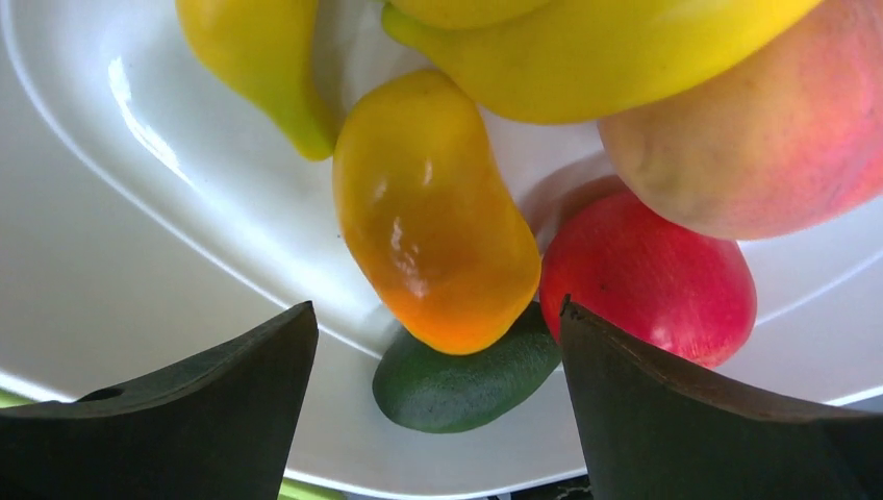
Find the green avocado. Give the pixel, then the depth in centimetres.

column 458, row 379, 20.6 centimetres

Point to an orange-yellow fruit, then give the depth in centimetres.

column 432, row 219, 13.1 centimetres

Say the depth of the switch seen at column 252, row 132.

There isn't a switch in this view.

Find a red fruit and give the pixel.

column 650, row 277

